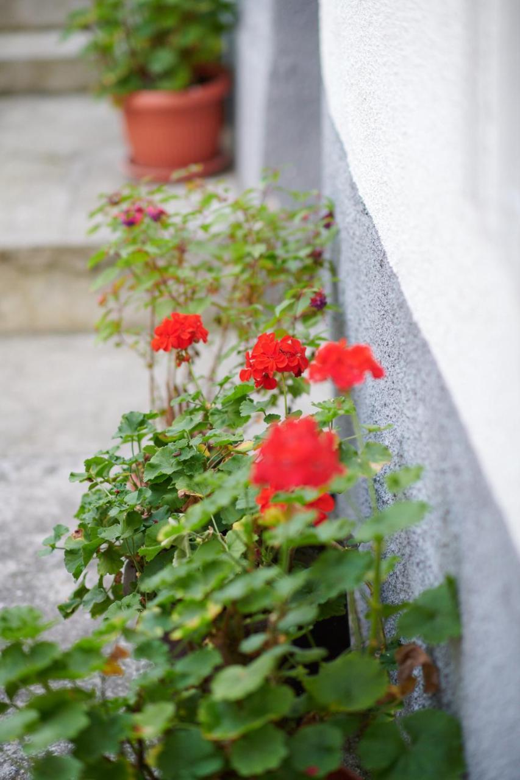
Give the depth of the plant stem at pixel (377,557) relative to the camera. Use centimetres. about 124.8 cm
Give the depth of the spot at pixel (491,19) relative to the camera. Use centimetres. about 110.0 cm
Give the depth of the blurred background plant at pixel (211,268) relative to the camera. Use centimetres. about 190.4 cm
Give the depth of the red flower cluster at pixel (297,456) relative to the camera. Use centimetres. about 116.5 cm
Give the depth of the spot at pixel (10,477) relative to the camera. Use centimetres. about 206.9 cm
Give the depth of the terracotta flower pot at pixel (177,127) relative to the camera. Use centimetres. about 285.1 cm
